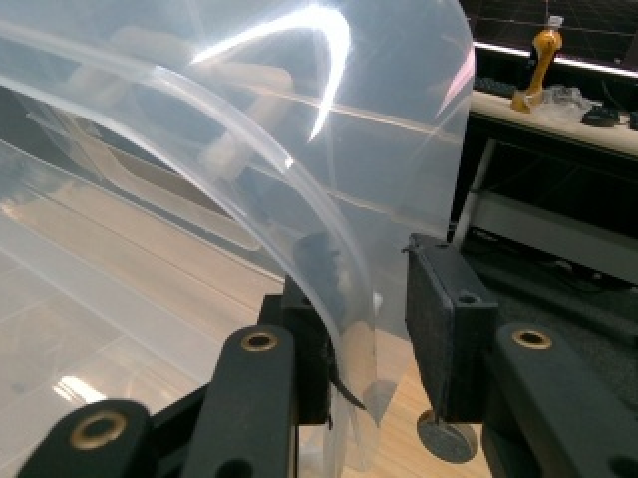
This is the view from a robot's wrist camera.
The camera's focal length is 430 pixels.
1. What's the as-the-crow-flies distance from pixel (575, 397) to pixel (447, 357) (centimetres)? Reply in plain English.
Best guess: 2.3 centimetres.
2. In this picture, how far from the camera is pixel (489, 42) (centimetres)? Reply in plain English.
About 131.3 centimetres from the camera.
3. From where this photo was taken, how far away is pixel (567, 267) (centimetres)? Reply in plain English.
Around 183.4 centimetres.
4. Report the depth value at pixel (507, 363). Measure in centimetres. Reply in plain English.
About 6.7 centimetres.
5. I'd like to know which is nearer the camera: pixel (130, 459) or pixel (479, 116). Reply in plain English.
Pixel (130, 459) is the nearer one.
6. What's the distance to pixel (575, 397) from the camera position (centimetres)? Reply in plain English.
About 5.7 centimetres.
